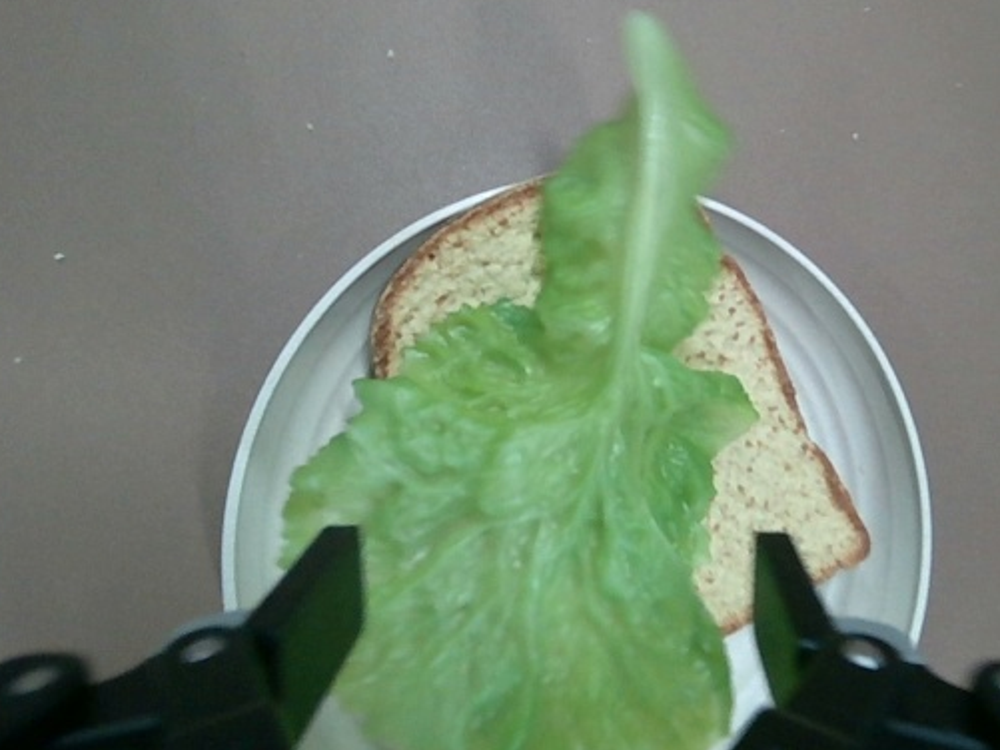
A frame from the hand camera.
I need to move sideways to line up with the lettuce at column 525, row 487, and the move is 0.4 in left.
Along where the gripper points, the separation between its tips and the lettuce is 0.9 in.
